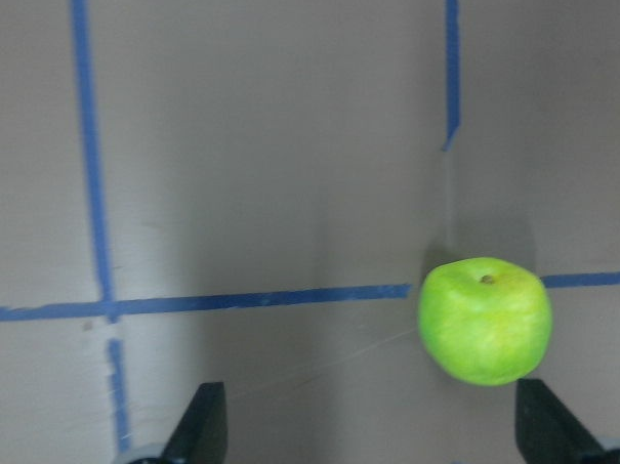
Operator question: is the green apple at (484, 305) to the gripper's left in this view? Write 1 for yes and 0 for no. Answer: 0
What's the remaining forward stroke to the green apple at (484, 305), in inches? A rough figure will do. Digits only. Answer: 5
